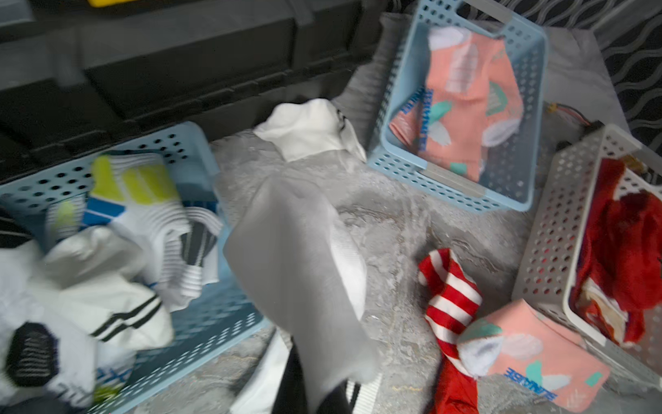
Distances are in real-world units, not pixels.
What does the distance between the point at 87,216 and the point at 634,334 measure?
0.643 metres

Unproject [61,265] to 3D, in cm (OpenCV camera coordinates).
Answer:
(-22.7, 4.6, 21.6)

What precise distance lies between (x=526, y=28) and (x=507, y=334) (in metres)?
0.421

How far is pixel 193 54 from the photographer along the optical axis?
213mm

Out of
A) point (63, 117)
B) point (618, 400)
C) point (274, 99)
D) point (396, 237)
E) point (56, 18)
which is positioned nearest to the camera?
point (56, 18)

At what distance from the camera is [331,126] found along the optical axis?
396 mm

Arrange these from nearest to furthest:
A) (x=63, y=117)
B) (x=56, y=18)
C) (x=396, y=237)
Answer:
(x=56, y=18)
(x=63, y=117)
(x=396, y=237)

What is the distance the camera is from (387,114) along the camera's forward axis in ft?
1.100

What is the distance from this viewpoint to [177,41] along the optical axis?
0.644 feet

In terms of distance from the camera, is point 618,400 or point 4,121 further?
point 618,400

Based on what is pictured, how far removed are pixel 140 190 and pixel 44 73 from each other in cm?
10.0

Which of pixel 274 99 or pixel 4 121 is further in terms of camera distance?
pixel 274 99

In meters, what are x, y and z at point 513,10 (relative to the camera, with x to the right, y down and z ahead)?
(0.359, -0.364, 0.567)

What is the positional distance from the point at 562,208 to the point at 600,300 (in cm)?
11.9

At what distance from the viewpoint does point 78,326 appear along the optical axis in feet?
0.700

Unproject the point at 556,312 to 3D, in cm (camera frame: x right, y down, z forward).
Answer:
(27.6, 12.2, 35.5)

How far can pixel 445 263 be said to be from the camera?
37.4 cm

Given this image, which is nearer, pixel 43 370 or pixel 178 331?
pixel 43 370

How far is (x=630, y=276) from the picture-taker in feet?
1.176

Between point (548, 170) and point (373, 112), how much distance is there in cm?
32.0

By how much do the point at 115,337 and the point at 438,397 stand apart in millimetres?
359

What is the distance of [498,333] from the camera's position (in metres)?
0.322

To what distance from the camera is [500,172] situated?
1.369 feet
